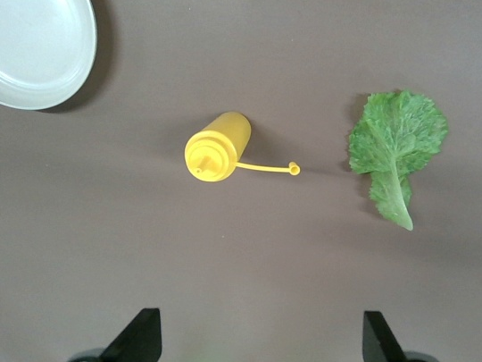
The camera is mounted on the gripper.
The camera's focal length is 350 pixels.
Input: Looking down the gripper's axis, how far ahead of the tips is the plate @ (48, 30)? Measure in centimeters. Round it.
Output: 27cm forward.
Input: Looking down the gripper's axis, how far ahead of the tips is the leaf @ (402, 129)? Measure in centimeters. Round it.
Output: 27cm forward.
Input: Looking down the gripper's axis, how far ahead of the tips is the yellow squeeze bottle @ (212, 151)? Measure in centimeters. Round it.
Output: 14cm forward.
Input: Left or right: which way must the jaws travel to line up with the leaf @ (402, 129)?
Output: I'd say right.
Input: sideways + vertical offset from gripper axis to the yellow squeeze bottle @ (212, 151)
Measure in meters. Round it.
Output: It's 0.05m to the left and 0.08m up in the gripper's frame.
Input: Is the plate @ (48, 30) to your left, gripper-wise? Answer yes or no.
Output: yes
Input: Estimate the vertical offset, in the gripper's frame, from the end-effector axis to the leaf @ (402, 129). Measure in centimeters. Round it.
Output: The up/down offset of the leaf @ (402, 129) from the tool axis, in the end effector's frame, is 11cm up.
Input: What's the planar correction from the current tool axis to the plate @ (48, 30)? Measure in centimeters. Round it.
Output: The sideways and vertical offset from the gripper's axis to the plate @ (48, 30) is 27cm to the left and 22cm up.
